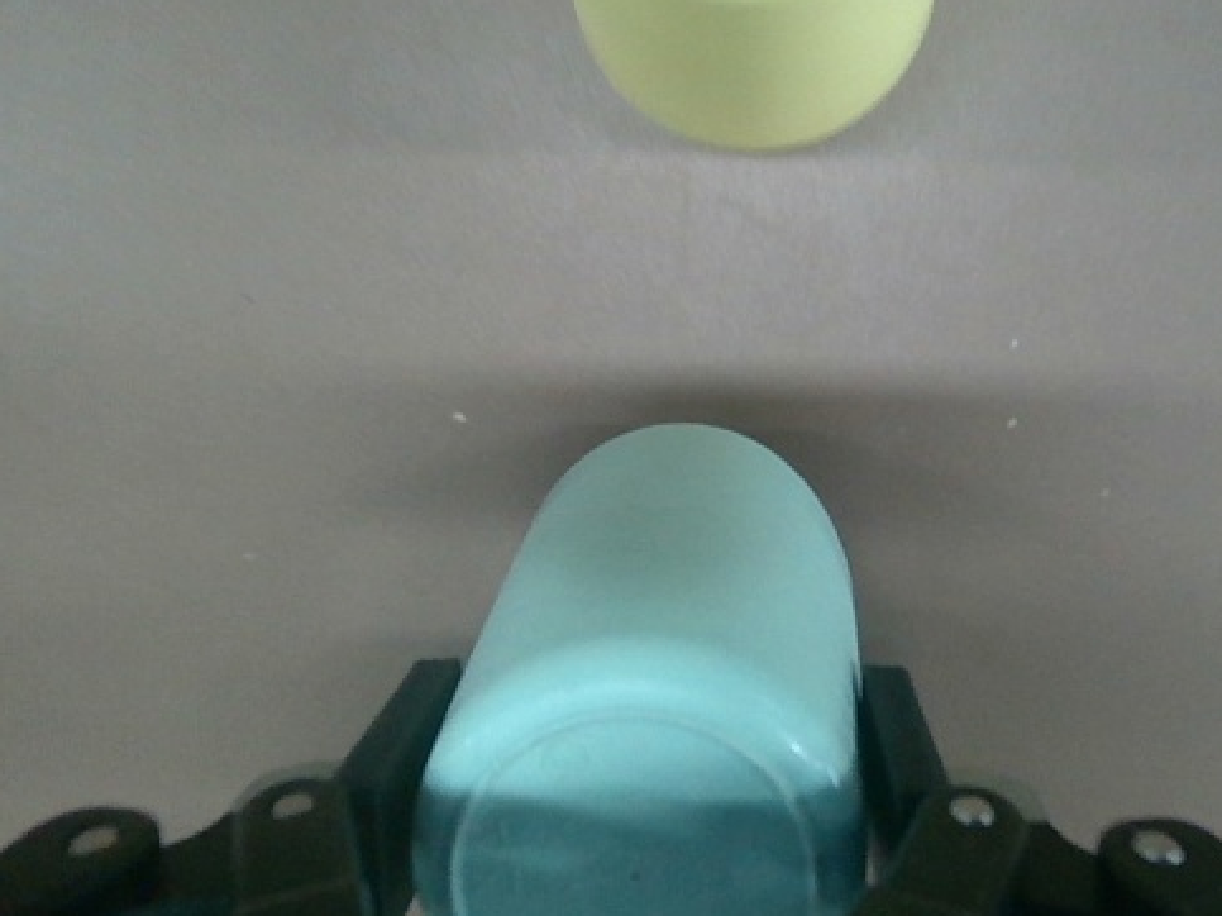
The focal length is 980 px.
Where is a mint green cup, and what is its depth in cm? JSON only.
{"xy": [643, 783], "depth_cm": 12.1}
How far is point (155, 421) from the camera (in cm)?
21.4
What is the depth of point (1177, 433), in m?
0.205
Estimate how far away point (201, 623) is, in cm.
21.7
